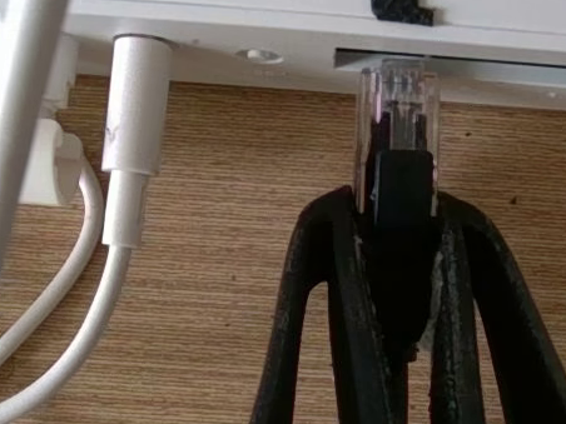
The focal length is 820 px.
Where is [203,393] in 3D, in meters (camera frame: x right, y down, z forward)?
(-0.013, 0.031, 0.139)

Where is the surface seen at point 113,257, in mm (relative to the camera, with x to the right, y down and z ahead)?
(-24, 7, 118)

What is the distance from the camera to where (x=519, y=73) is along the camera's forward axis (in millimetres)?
124

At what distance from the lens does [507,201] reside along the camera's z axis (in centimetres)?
13.9

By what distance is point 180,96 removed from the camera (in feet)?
0.473

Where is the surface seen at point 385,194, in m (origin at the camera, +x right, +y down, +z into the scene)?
(0.015, -0.002, 0.115)

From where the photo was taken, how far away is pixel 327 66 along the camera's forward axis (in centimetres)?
12.6

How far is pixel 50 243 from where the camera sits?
143 millimetres

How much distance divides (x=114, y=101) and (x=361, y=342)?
0.166ft

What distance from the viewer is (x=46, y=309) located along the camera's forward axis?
5.50 inches

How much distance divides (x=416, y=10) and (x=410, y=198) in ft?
0.085

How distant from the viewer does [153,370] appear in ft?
0.457

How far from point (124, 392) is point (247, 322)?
0.024 metres

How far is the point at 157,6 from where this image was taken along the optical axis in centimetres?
10.9

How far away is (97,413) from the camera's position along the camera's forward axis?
13.9 centimetres

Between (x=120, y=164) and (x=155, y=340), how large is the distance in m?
0.037

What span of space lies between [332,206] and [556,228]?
0.046 metres

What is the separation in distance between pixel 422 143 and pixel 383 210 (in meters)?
0.012
